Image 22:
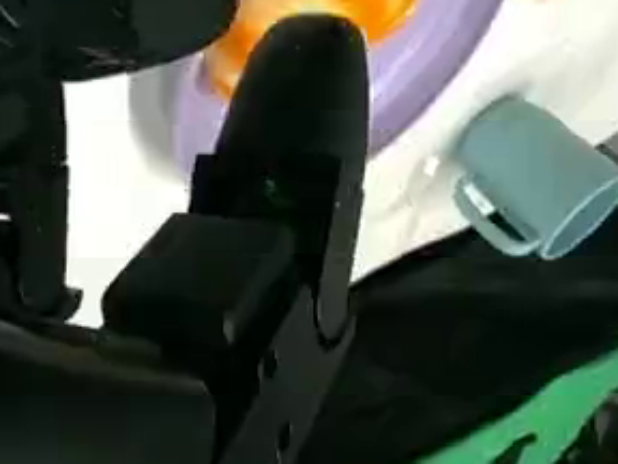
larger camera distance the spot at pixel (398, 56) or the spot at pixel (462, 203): The spot at pixel (462, 203).
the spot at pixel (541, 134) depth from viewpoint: 564 mm.
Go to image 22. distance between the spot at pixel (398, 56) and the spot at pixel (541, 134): 163 mm.
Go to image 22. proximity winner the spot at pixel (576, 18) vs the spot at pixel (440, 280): The spot at pixel (576, 18).
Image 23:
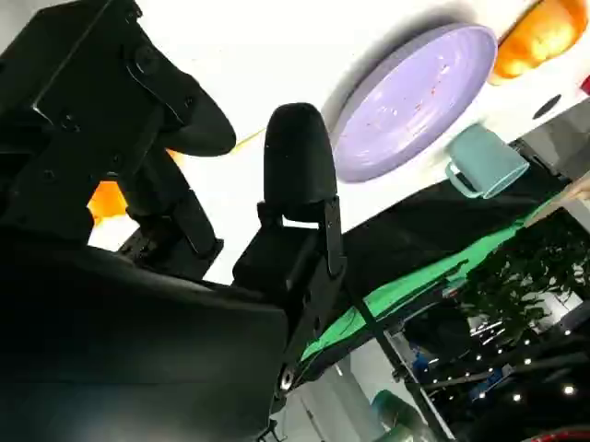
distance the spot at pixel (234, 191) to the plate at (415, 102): 216 mm.
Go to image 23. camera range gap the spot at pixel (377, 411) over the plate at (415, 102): 873 mm.
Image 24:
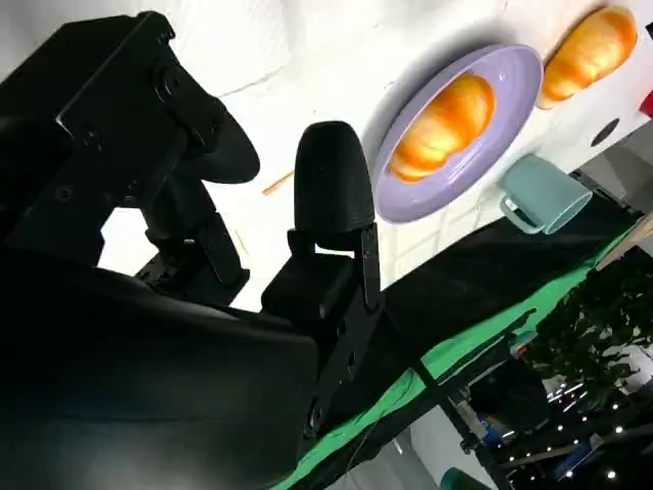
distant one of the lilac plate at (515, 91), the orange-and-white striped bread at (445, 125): The lilac plate.
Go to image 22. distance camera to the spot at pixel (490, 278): 1019 mm.
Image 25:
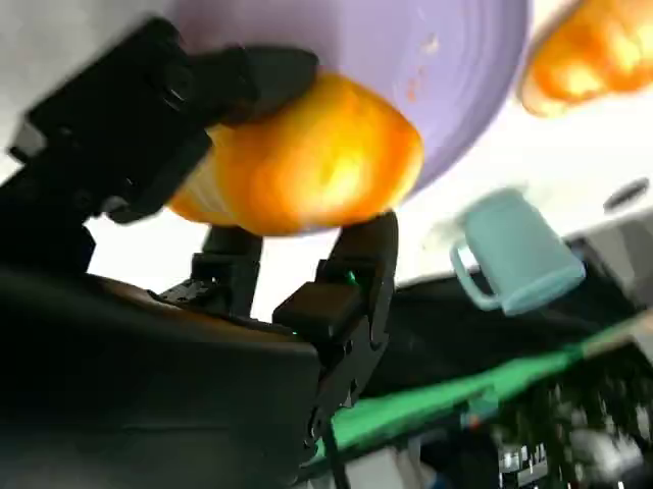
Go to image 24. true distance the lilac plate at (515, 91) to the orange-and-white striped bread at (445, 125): 123 mm.
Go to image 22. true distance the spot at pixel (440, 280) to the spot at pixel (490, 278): 62 mm.
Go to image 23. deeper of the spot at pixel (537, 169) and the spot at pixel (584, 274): The spot at pixel (584, 274).
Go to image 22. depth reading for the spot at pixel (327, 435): 870 mm.
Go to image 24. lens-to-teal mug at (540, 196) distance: 522 mm.
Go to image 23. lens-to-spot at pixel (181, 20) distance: 192 mm.
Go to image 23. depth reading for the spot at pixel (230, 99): 254 mm.
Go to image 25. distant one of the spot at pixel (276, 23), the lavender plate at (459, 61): The lavender plate at (459, 61).
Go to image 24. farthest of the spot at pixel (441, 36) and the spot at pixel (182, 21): The spot at pixel (441, 36).
